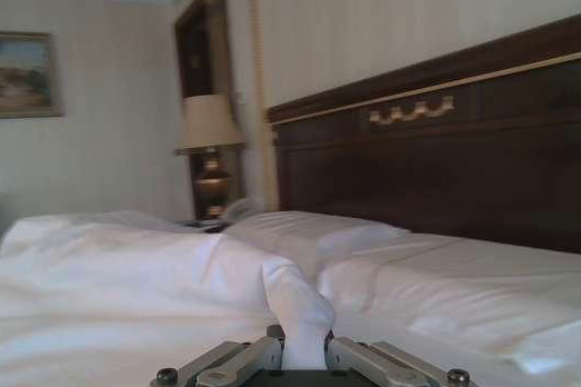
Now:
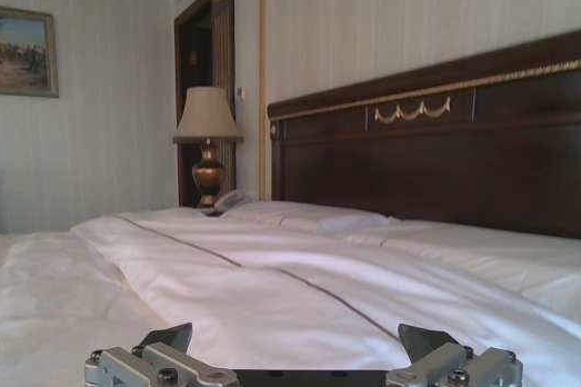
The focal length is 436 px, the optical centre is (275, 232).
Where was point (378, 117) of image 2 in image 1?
[377, 119]
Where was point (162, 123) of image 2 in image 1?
[167, 132]
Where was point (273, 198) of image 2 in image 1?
[279, 207]
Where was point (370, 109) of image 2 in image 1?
[368, 111]
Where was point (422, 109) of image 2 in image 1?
[422, 109]
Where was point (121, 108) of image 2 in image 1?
[127, 120]
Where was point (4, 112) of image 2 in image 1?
[12, 136]
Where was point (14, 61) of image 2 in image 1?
[17, 84]
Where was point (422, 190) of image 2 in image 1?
[428, 197]
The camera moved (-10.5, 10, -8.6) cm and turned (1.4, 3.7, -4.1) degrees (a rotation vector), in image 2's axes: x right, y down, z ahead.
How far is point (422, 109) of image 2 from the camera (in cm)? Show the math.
Match in image 1: (422, 109)
Lens distortion: small
Corrected for the turn = (422, 109) rotated by (-1.4, -3.7, 4.1) degrees = (398, 132)
Shift in x = 398 − 422 = -24 px
Pixels from centre = 398 − 275 = 123 px
Depth = (focal length × move right − pixels from centre × move ahead) ÷ shift = (436 × (-10.5) − 123 × (-8.6)) ÷ (-24) = (-4578 − (-1057.8)) ÷ (-24) = -3520.2 ÷ (-24) = 146.7 cm
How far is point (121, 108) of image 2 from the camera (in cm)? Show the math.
Match in image 1: (127, 120)
Lens distortion: small
Corrected for the turn = (127, 120) rotated by (-1.4, -3.7, 4.1) degrees = (104, 117)
Shift in x = 104 − 121 = -17 px
Pixels from centre = 104 − 275 = -171 px
Depth = (focal length × move right − pixels from centre × move ahead) ÷ shift = (436 × (-10.5) − (-171) × (-8.6)) ÷ (-17) = (-4578 − 1470.6) ÷ (-17) = -6048.6 ÷ (-17) = 355.8 cm
